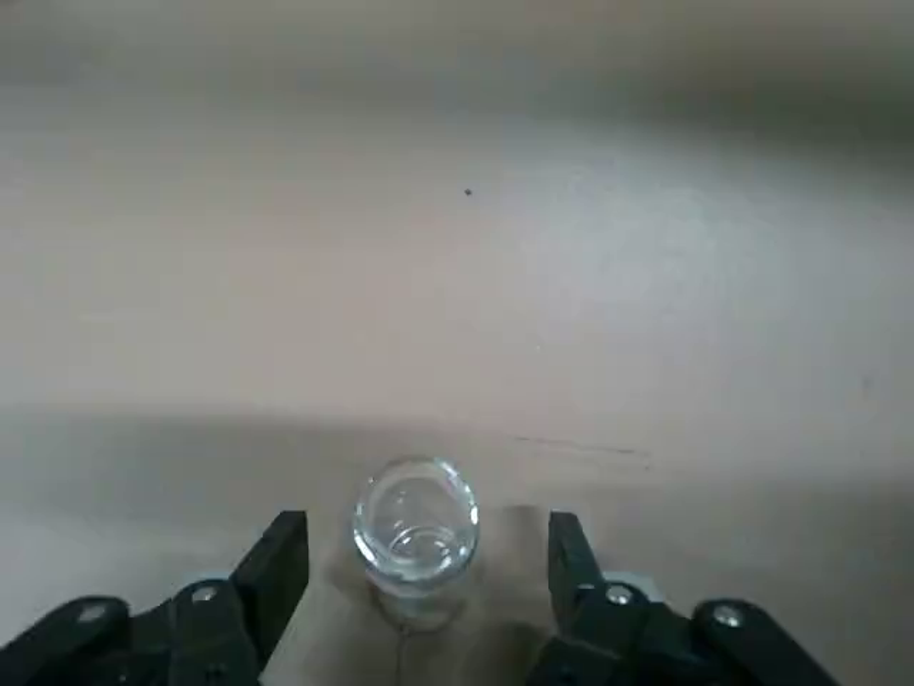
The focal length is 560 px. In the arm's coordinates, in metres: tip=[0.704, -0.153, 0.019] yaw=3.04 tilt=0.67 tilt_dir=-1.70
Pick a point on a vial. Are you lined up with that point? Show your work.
Vial: pixel (417, 530)
Going straight down, the gripper lands at: (430, 530)
Error right in the picture ≈ 0.000 m
Error up in the picture ≈ -0.011 m
Picture right, in the arm's axes = (cos(yaw), sin(yaw)) = (cos(3.04), sin(3.04)) = (-0.995, 0.101)
Picture up, in the arm's axes = (-sin(yaw), cos(yaw)) = (-0.101, -0.995)
Move = error right × picture right + error up × picture up = 0.000 × (-0.995, 0.101) + (-0.011) × (-0.101, -0.995) = (0.001, 0.011) m
Goal = tip + move = (0.704, -0.153) + (0.001, 0.011) = (0.705, -0.142) m
Length of the move = √(0.001² + 0.011²) = 0.011 m
Lined up (within 0.02 m)? 0.011 < 0.02, so yes
